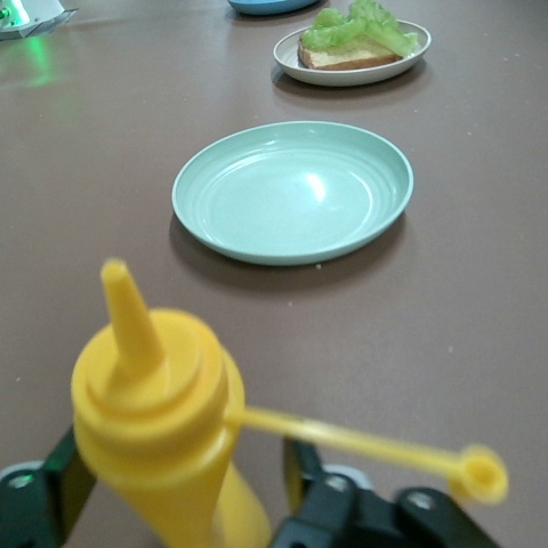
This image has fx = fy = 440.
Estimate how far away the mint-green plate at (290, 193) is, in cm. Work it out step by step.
Real span ~ 19.3 cm
Edges: (172, 192), (411, 192)
Span in the image = 411 - 172 = 239 px
Depth = focal length * real span / span in the image = 440 * 19.3 / 239 = 35.5 cm
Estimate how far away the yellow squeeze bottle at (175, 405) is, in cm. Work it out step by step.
Real span ~ 4.1 cm
Edges: (74, 425), (243, 392)
Span in the image = sqrt((243 - 74)**2 + (425 - 392)**2) = 172 px
Depth = focal length * real span / span in the image = 440 * 4.1 / 172 = 10.5 cm
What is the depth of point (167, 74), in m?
0.659
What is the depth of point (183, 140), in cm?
50.2
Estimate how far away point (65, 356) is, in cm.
30.3
